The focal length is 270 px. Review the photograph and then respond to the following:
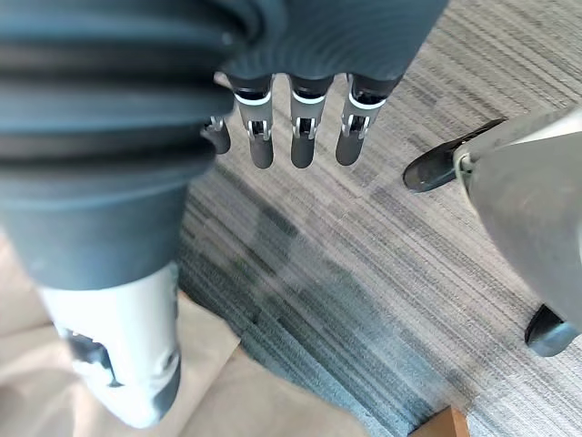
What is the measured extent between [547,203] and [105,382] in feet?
0.77

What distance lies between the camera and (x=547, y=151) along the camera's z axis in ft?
0.59

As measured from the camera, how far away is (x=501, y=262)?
0.52 meters

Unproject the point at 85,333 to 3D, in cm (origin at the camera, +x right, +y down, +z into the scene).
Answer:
(-4.7, 2.5, 6.5)

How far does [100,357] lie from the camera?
0.227 feet

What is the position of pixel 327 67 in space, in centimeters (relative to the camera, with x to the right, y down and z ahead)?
(1.2, -4.5, 7.6)

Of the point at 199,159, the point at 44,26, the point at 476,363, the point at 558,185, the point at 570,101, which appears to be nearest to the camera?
the point at 44,26

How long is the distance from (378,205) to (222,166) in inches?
14.88

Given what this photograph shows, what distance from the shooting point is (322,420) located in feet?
1.08

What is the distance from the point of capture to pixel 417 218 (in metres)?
0.55

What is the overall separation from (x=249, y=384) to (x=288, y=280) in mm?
347

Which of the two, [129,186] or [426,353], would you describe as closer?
[129,186]

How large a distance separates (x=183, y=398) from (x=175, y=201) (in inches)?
10.27

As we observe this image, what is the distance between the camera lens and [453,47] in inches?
19.55

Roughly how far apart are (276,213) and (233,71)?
1.862 ft

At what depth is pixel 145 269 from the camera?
2.50 inches

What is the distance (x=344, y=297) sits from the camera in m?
0.62

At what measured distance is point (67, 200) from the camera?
1.90 inches

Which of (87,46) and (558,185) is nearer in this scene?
(87,46)

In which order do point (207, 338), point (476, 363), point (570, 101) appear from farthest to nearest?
point (476, 363) → point (570, 101) → point (207, 338)

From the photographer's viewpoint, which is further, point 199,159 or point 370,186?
point 370,186

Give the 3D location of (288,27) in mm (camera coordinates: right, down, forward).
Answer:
(1, -45, 61)

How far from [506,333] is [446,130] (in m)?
0.41
